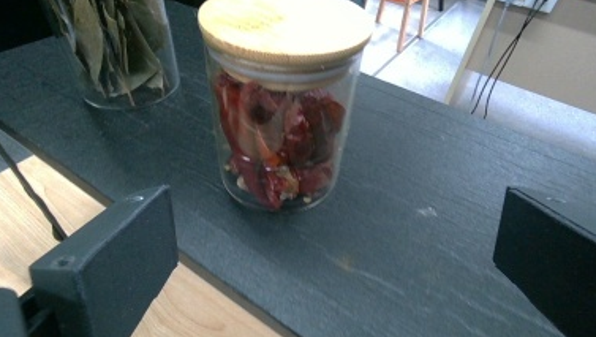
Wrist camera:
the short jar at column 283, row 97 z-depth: 13 centimetres
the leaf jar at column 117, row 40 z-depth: 19 centimetres
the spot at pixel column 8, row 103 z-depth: 21 centimetres
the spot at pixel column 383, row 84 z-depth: 26 centimetres
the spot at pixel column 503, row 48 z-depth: 121 centimetres
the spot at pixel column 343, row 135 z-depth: 16 centimetres
